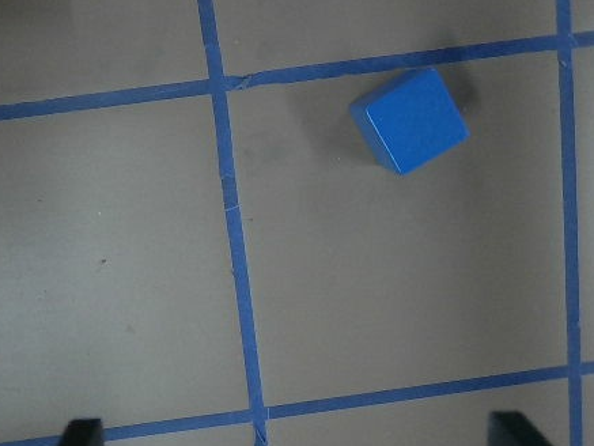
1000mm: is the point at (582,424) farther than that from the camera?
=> No.
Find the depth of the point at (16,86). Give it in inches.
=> 15.7in from the camera.
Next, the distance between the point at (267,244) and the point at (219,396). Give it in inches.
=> Estimated: 4.6in.
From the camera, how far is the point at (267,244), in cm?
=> That's 44.2cm.
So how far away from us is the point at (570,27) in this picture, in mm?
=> 438mm or so.
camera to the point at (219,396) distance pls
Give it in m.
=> The point at (219,396) sits about 0.460m away.
